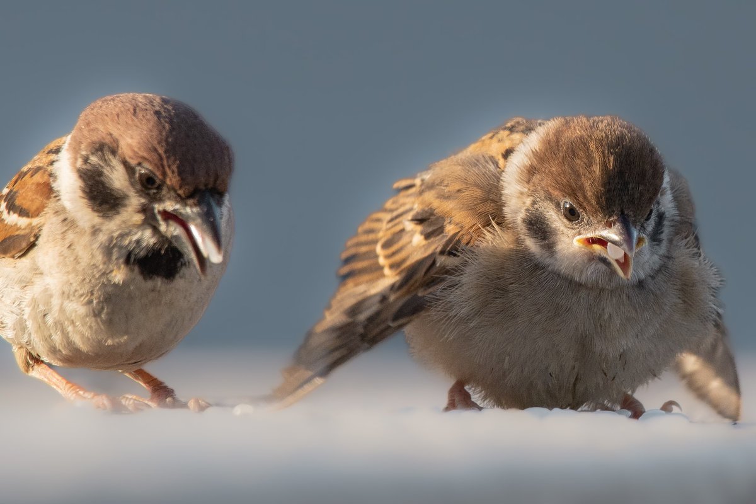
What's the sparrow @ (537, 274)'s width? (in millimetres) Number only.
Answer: 62
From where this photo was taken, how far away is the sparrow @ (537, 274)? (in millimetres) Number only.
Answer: 248
